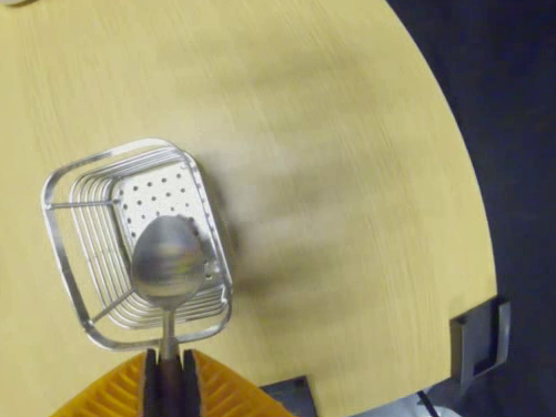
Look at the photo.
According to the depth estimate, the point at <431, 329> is 27cm from the camera.
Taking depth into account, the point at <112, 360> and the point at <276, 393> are 14cm apart.
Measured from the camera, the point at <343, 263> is 26cm away.
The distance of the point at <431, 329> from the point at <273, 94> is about 25cm.
